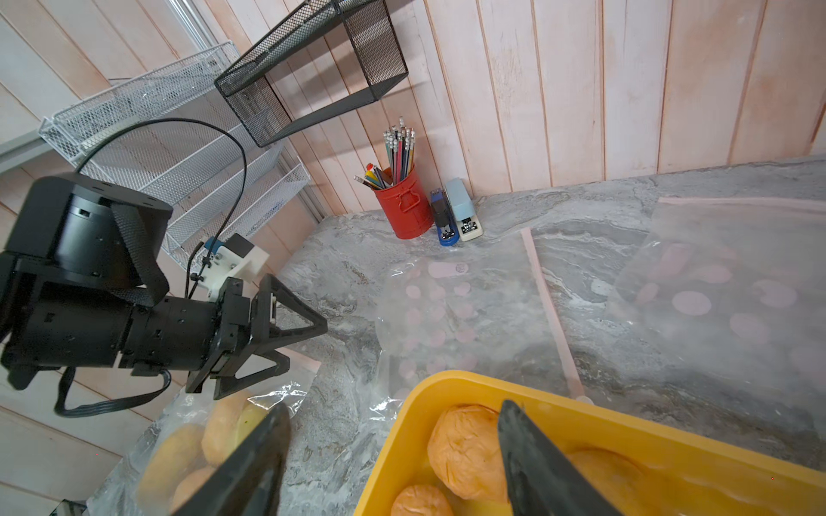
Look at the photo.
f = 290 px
Work out how far left or right the smooth pale yellow potato @ (463,446) is from the claw.
[A] left by 55 mm
[B] right by 55 mm
Answer:
[B]
State the lateral offset of the yellow plastic tray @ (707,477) with respect to the gripper tips.
[A] left by 200 mm
[B] right by 200 mm
Answer:
[B]
how far ahead along the gripper direction is the yellow plastic tray
[A] 46 mm
[B] 100 mm
Answer:
[A]
Vertical misalignment, gripper frame, to the yellow plastic tray: how much and which way?
[A] down by 116 mm
[B] up by 116 mm
Answer:
[A]
